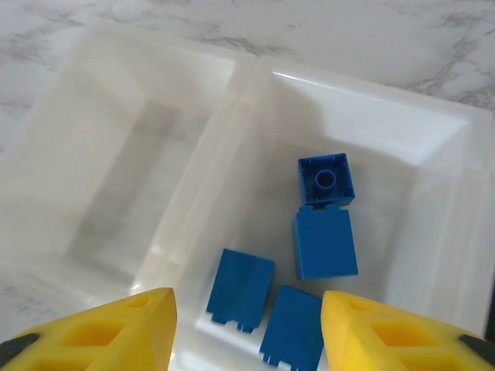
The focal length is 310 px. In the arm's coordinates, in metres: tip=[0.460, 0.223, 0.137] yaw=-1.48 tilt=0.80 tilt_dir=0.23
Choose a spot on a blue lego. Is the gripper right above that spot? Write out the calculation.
Blue lego: pixel (240, 291)
Going straight down, the gripper lands at: (270, 303)
Error right in the image ≈ -0.017 m
Error up in the image ≈ 0.007 m
Image right, in the arm's axes = (cos(yaw), sin(yaw)) = (cos(-1.48), sin(-1.48)) = (0.091, -0.996)
Image up, in the arm's axes = (-sin(yaw), cos(yaw)) = (0.996, 0.091)
Move = error right × image right + error up × image up = -0.017 × (0.091, -0.996) + 0.007 × (0.996, 0.091) = (0.005, 0.018) m
New position = tip + move = (0.460, 0.223) + (0.005, 0.018) = (0.465, 0.241) m
Length of the move = √(0.005² + 0.018²) = 0.019 m
Lined up (within 0.02 m)? 0.019 < 0.02, so yes
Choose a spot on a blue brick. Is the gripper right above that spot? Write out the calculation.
Blue brick: pixel (322, 232)
Going straight down, the gripper lands at: (270, 303)
Error right in the image ≈ 0.032 m
Error up in the image ≈ 0.040 m
Image right, in the arm's axes = (cos(yaw), sin(yaw)) = (cos(-1.48), sin(-1.48)) = (0.091, -0.996)
Image up, in the arm's axes = (-sin(yaw), cos(yaw)) = (0.996, 0.091)
Move = error right × image right + error up × image up = 0.032 × (0.091, -0.996) + 0.040 × (0.996, 0.091) = (0.043, -0.028) m
New position = tip + move = (0.460, 0.223) + (0.043, -0.028) = (0.503, 0.195) m
Length of the move = √(0.043² + (-0.028)²) = 0.051 m
Lined up (within 0.02 m)? 0.051 ≥ 0.02, so no
